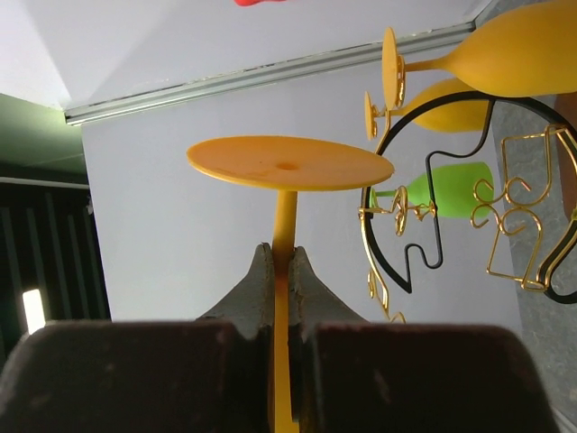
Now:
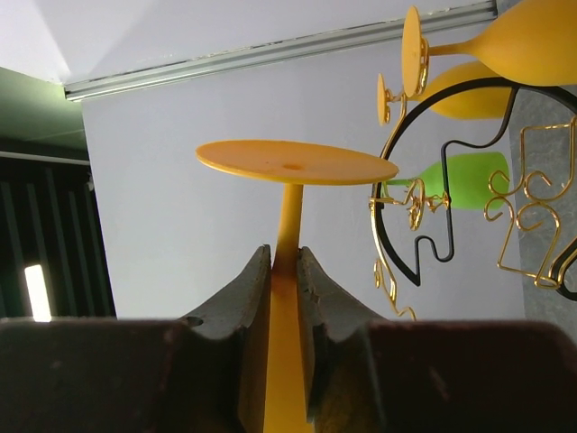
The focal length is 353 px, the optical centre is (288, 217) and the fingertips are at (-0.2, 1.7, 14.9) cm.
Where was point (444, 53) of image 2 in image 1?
[420, 69]
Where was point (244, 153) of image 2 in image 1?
[237, 153]
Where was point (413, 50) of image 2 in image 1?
[391, 67]
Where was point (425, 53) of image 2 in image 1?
[401, 69]
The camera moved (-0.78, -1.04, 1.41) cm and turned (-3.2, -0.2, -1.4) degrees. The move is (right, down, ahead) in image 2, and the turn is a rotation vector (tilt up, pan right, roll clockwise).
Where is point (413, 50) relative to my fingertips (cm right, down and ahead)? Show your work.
Same point in image 1: (391, 67)
Lens distortion: small
Without the rotation = (391, 67) rotated by (3.2, 0.2, 1.4) degrees = (399, 46)
Shift in x = 399 - 413 = -14 px
Pixels from centre = 399 - 288 = 111 px
Depth = (focal length · move right - pixels from centre · move ahead) / shift = (353 · (-0.78) - 111 · 1.41) / (-14) = (-275.34 - 156.51) / (-14) = -431.85 / (-14) = 30.8 cm
Right of the camera ≈ 11.1 cm
Down from the camera ≈ -14.7 cm
From the fingertips = (right, down, depth) - fingertips = (11.1, -14.7, 30.8) - (-0.2, 1.7, 14.9) = (11.3, -16.4, 15.9) cm
Between the fingers? no
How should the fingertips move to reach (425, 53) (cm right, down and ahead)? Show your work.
Same point in image 1: (401, 69)
Lens distortion: small
Without the rotation = (401, 69) rotated by (3.2, 0.2, 1.4) degrees = (409, 48)
Shift in x = 409 - 425 = -16 px
Pixels from centre = 409 - 288 = 121 px
Depth = (focal length · move right - pixels from centre · move ahead) / shift = (353 · (-0.78) - 121 · 1.41) / (-16) = (-275.34 - 170.61) / (-16) = -445.95 / (-16) = 27.9 cm
Right of the camera ≈ 10.9 cm
Down from the camera ≈ -13.1 cm
From the fingertips = (right, down, depth) - fingertips = (10.9, -13.1, 27.9) - (-0.2, 1.7, 14.9) = (11.1, -14.8, 13.0) cm
Between the fingers? no
